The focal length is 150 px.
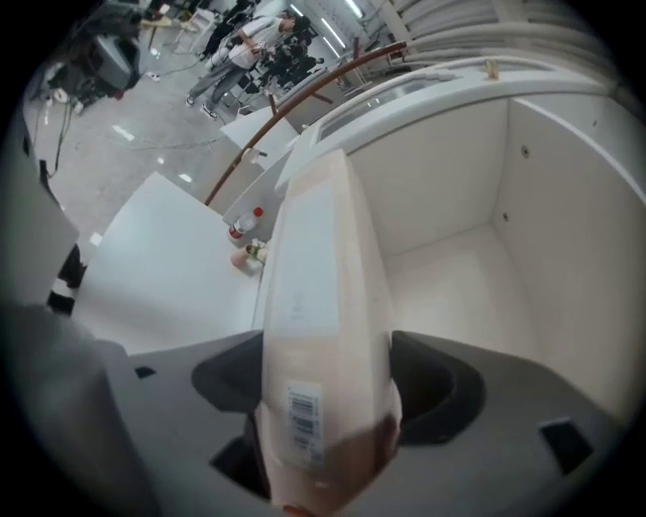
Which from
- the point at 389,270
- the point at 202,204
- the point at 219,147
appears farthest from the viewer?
the point at 219,147

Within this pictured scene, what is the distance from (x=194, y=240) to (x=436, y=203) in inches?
28.11

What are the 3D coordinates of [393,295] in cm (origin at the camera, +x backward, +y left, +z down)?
(-27.2, -13.1, 7.7)

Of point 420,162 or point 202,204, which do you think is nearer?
point 420,162

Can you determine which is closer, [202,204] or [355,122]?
[355,122]

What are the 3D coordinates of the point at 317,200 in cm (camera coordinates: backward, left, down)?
(-10.4, 0.5, -3.9)

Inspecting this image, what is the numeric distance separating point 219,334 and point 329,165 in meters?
0.624

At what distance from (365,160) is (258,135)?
692 mm

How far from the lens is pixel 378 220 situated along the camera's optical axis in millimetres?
217

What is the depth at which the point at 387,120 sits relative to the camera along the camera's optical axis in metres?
0.112

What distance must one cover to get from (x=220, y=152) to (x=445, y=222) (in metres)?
1.382

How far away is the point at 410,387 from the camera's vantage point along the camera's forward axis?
0.195 feet

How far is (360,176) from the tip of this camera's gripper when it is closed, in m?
0.163

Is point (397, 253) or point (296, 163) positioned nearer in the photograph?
point (296, 163)

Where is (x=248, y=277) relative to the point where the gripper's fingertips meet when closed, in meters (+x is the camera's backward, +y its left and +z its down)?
(-0.539, 0.338, 0.046)

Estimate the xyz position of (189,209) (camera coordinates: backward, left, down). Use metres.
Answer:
(-0.471, 0.537, -0.182)

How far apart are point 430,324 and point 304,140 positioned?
1.322 ft

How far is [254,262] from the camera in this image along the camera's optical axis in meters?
0.692

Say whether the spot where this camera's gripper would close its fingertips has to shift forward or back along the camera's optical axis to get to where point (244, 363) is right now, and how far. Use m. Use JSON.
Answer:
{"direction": "back", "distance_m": 0.048}

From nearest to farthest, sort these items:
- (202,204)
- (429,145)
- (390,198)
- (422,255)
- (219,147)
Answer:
(429,145)
(390,198)
(422,255)
(202,204)
(219,147)

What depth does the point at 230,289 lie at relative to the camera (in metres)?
0.552

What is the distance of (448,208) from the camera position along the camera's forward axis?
0.183 meters

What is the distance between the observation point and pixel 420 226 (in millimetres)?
220

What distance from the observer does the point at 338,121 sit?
0.740ft

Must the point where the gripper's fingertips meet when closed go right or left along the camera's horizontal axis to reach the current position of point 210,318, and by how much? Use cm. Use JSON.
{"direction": "left", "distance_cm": 40.0}

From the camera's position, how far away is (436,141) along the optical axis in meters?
0.117

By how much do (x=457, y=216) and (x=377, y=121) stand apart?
7.52 inches
